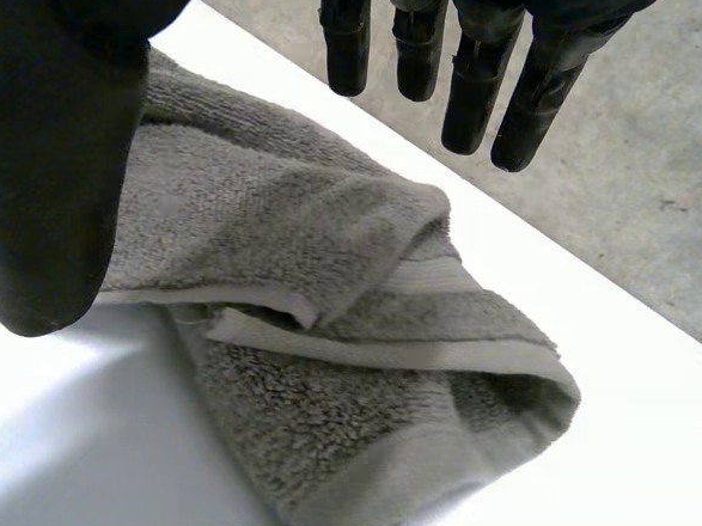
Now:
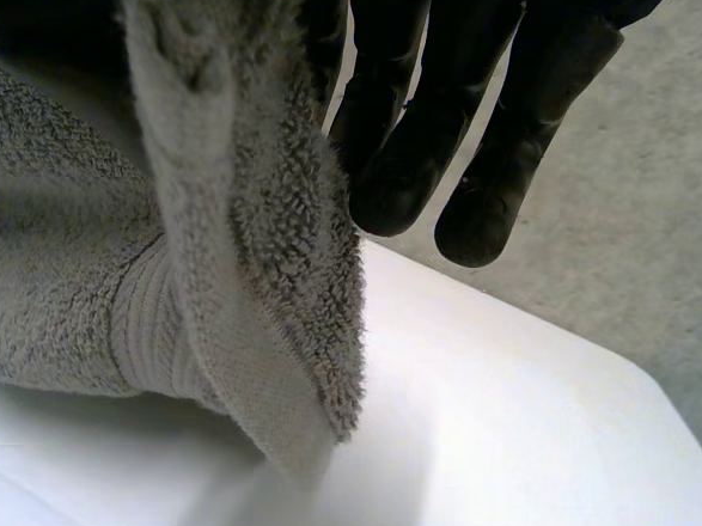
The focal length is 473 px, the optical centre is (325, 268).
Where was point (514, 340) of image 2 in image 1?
[645, 337]
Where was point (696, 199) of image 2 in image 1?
out of view
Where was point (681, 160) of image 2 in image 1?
out of view
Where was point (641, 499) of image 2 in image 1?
out of view
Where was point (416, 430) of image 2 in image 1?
hidden
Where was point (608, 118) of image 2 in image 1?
out of view
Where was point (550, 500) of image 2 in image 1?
out of view
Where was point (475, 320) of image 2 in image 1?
[603, 306]
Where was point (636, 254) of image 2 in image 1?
out of view
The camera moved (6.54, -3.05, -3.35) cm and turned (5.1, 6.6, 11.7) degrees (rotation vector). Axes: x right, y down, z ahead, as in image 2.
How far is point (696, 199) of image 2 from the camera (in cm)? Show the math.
In image 1: out of view, so can't triangulate
Depth by eye ≈ 54.6 cm
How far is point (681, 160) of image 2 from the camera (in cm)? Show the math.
In image 1: out of view, so can't triangulate
Depth by eye ≈ 54.1 cm
